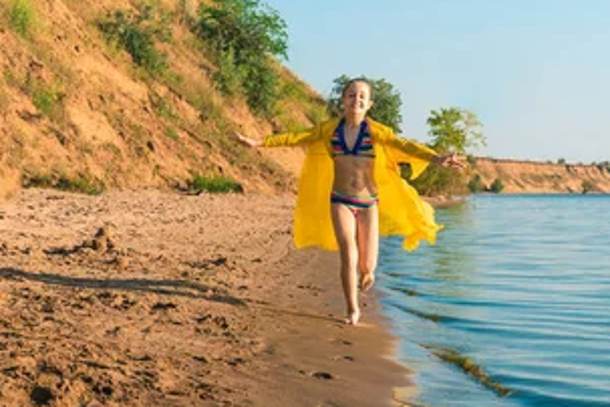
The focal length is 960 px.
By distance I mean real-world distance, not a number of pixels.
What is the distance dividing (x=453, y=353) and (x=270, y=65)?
115 feet

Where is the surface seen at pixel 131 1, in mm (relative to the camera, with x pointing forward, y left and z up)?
(37498, 6548, 7710)

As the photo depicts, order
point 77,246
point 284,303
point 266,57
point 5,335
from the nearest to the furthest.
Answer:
1. point 5,335
2. point 284,303
3. point 77,246
4. point 266,57

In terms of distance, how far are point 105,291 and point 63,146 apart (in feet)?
51.4

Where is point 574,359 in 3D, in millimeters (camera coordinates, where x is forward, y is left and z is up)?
(7399, -2139, -1239)

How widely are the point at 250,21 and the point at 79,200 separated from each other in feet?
80.8

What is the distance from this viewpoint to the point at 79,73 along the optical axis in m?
27.9

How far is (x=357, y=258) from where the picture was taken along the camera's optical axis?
898 centimetres

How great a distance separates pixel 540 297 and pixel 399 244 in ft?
33.0

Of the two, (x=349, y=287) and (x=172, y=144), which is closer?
(x=349, y=287)

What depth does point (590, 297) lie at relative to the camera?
37.3ft

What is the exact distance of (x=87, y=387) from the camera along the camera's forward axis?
16.2 ft

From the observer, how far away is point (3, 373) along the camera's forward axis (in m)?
5.01

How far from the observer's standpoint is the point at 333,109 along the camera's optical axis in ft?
169

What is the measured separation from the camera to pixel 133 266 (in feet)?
34.0

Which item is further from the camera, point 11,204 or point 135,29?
point 135,29

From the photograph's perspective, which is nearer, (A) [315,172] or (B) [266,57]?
(A) [315,172]

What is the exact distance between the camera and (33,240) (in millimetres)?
11634

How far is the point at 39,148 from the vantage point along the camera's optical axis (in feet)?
72.7

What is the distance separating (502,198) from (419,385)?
219ft

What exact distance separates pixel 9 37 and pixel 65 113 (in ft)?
8.29

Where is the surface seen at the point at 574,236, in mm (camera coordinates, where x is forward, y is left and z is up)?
(24200, -6977, -855)

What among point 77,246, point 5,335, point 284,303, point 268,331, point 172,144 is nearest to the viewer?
point 5,335
